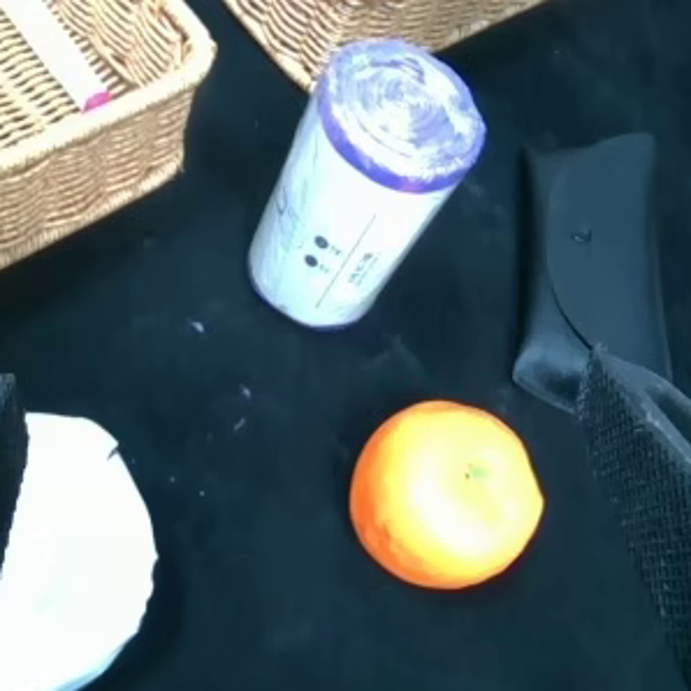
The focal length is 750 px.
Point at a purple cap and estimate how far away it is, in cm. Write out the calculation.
Position in the image: (402, 119)
Edge pixels: (330, 64), (469, 168)
Span in pixels = √((469 − 330)² + (168 − 64)²) = 174 px
Actual span ≈ 6.1 cm
Distance from the camera = focal length × actual span / span in pixels = 750 × 6.1 / 174 = 26.3 cm
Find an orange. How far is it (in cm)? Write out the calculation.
Position in the image: (448, 497)
Edge pixels: (379, 562), (511, 429)
Span in pixels = √((511 − 379)² + (562 − 429)²) = 187 px
Actual span ≈ 7.5 cm
Distance from the camera = focal length × actual span / span in pixels = 750 × 7.5 / 187 = 30.1 cm
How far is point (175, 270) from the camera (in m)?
0.35
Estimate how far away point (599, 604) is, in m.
0.33
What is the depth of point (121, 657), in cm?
27.5
